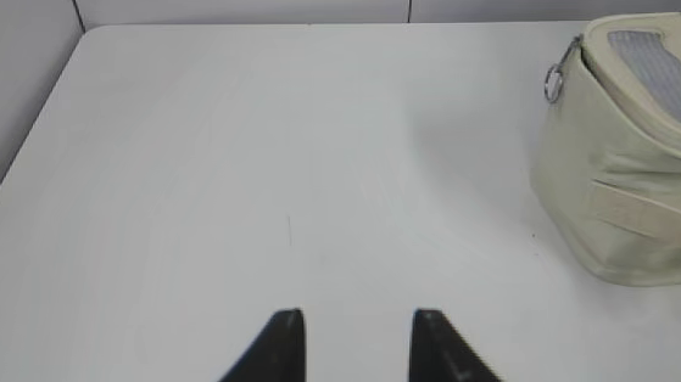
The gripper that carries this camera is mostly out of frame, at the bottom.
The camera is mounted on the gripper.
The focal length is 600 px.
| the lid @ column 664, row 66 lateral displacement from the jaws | 20 centimetres to the right |
